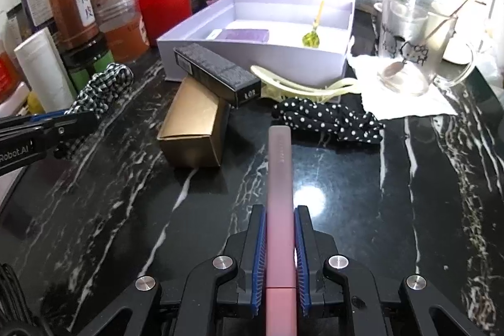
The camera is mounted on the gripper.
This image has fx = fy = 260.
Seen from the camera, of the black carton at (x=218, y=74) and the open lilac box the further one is the open lilac box.
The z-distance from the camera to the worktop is 7.1 in.
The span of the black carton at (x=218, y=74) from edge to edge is 1.2 in.
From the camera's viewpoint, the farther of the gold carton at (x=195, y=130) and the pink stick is the gold carton.
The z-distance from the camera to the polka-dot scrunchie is 8.3 in.
